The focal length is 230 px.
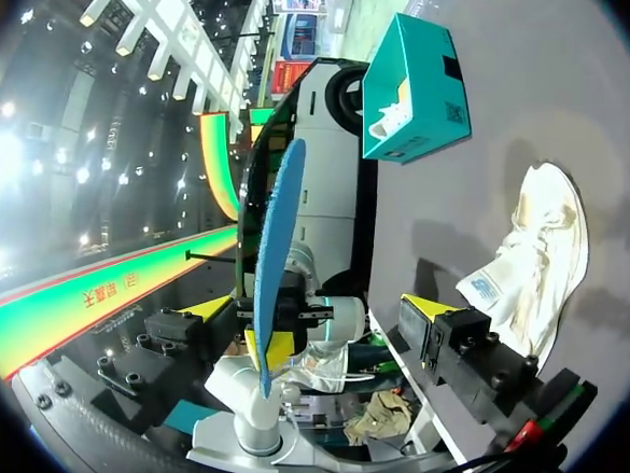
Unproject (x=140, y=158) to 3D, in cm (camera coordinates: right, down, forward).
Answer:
(-442.8, -184.0, 427.9)

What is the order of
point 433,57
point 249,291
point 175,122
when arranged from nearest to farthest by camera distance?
point 433,57
point 249,291
point 175,122

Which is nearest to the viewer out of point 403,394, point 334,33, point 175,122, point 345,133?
point 403,394

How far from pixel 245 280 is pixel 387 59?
2.679 meters

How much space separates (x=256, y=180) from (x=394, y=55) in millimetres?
2331

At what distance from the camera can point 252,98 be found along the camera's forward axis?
5980 mm

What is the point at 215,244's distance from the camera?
6.740 m

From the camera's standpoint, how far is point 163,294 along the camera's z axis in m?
5.353

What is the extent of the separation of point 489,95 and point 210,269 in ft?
24.252

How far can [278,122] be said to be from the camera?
2.478m

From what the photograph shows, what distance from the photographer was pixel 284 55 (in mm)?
5243

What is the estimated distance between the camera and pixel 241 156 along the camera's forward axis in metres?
6.143

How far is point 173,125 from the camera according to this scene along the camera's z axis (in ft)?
16.473

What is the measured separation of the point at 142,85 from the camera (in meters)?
3.601

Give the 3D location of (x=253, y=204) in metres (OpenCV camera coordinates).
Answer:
(-0.729, -0.377, 2.627)

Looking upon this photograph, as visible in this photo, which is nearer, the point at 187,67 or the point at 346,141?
the point at 346,141

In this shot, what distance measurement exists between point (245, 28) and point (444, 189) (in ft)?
29.569

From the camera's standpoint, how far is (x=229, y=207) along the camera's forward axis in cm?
631.3

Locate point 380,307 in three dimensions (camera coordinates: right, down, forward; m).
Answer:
(0.262, 0.290, 0.866)

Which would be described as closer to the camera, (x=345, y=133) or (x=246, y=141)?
(x=345, y=133)

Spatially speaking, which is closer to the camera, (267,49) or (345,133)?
(345,133)

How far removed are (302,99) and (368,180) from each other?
4.215 feet

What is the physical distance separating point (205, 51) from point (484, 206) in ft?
27.037
